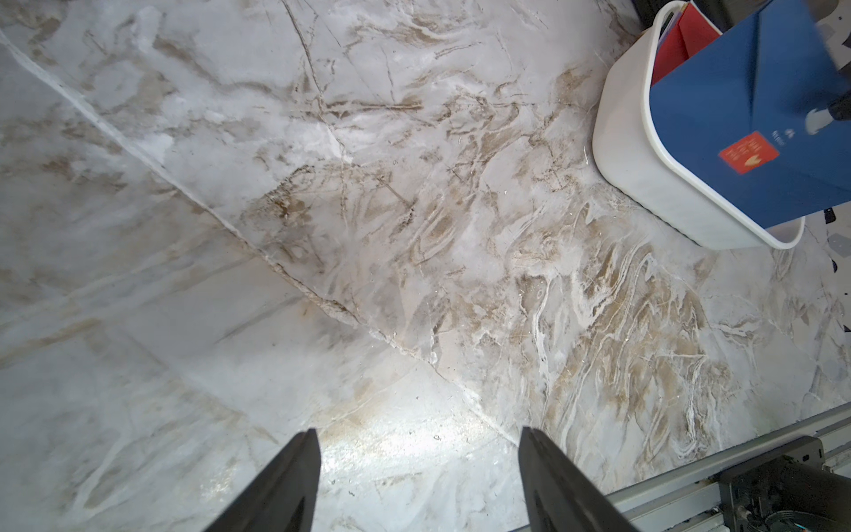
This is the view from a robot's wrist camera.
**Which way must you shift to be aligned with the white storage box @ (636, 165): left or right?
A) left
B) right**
B) right

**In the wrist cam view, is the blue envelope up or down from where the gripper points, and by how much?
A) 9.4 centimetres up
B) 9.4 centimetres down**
A) 9.4 centimetres up

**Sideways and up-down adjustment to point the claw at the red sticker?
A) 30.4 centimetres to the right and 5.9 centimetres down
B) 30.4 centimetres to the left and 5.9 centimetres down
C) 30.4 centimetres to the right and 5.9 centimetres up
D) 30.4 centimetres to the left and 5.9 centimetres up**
C) 30.4 centimetres to the right and 5.9 centimetres up

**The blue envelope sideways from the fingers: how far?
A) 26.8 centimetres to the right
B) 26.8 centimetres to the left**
A) 26.8 centimetres to the right

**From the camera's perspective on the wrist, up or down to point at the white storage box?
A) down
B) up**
B) up

